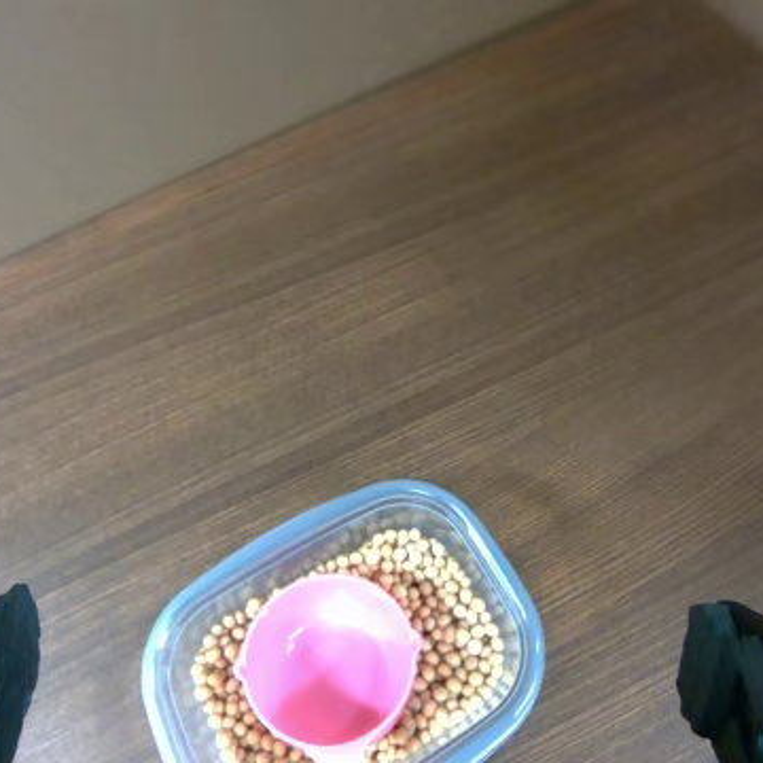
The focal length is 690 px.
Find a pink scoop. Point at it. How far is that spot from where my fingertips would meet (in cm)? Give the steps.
Where the fingertips would meet: pixel (368, 633), depth ≈ 9.5 cm
Pink scoop: pixel (325, 662), depth ≈ 31.0 cm
Ahead = object depth - fingertip depth = 31.0 - 9.5 = 21.5 cm
Right of the fingertips ≈ -2.0 cm
Down from the fingertips ≈ 9.3 cm
Distance = sqrt(ahead^2 + right^2 + down^2) = sqrt(21.5^2 + (-2.0)^2 + 9.3^2) = 23.5 cm
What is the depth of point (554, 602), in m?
0.354
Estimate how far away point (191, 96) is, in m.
0.453
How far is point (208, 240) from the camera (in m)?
0.472
